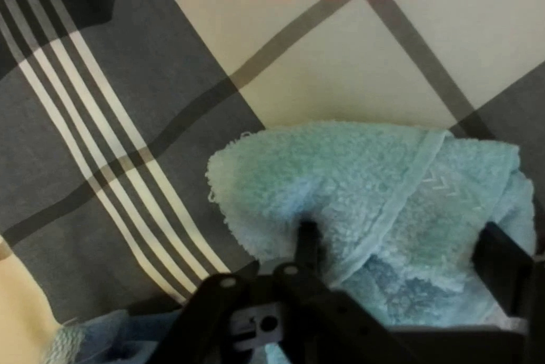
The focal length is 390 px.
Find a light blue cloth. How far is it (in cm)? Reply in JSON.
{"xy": [377, 195], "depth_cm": 15.0}
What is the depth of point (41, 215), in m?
0.207
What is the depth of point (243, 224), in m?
0.162
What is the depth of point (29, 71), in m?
0.207
